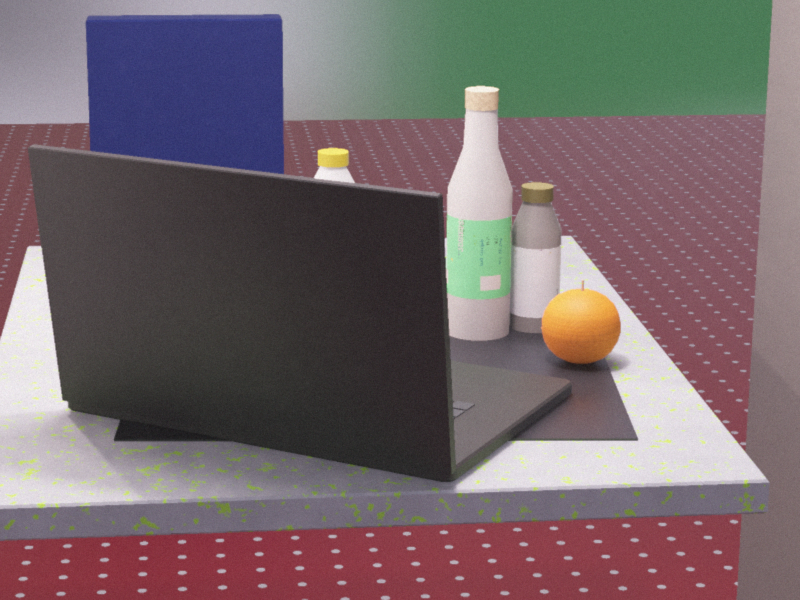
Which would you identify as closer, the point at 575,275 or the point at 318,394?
the point at 318,394

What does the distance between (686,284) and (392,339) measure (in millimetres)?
3069

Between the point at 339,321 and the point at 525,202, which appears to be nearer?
the point at 339,321

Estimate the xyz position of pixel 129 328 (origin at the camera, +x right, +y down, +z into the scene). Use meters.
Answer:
(-0.215, 0.023, 1.543)

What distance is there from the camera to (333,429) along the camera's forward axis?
4.876ft

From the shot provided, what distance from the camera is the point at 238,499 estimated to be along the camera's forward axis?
1431 mm

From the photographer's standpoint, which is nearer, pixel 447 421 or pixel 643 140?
pixel 447 421

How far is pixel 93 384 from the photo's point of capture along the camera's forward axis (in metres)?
1.584

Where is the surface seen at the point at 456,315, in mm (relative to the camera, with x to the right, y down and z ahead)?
(53, 14, 1809)

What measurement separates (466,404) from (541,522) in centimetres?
150.3

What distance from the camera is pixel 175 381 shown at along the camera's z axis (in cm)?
154.2

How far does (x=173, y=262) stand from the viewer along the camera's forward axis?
4.911 ft

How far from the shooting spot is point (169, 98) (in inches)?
154.94

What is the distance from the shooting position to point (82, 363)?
1.581m

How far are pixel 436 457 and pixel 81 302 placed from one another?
324mm

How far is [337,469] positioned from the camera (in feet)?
4.882

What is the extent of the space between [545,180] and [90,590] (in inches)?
114.48
